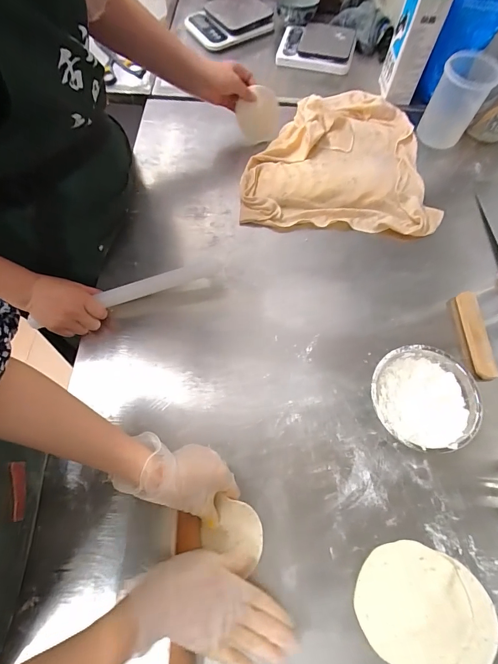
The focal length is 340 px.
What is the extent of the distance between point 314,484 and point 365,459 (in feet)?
0.272

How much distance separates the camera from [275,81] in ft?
2.966

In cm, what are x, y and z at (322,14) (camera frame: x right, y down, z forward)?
(18.3, -78.9, 84.6)

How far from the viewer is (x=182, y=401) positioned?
529 millimetres

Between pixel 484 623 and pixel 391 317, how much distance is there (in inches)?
16.66

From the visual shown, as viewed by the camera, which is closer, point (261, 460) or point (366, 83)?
point (261, 460)

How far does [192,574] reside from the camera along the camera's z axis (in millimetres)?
391

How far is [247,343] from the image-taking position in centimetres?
56.2

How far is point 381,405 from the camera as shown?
18.92 inches

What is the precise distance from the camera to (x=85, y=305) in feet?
1.737

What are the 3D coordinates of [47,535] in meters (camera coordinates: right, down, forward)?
(-0.271, 0.273, 0.457)

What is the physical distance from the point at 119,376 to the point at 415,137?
75.0cm

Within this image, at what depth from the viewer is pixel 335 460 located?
0.494 metres

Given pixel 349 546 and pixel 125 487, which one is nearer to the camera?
pixel 125 487

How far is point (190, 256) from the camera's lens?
60.9 centimetres

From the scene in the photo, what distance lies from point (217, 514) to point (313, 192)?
570 millimetres

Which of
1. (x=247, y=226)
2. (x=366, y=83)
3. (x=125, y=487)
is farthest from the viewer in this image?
(x=366, y=83)

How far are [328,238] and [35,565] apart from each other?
0.672m

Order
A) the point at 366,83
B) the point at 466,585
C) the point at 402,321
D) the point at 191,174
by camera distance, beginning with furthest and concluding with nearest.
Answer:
the point at 366,83 > the point at 191,174 > the point at 402,321 > the point at 466,585

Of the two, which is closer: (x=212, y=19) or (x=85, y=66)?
(x=85, y=66)

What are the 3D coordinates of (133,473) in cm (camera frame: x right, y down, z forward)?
(-12.4, 15.2, 36.5)

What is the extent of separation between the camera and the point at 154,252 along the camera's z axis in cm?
68.4

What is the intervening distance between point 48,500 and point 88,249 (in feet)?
1.272
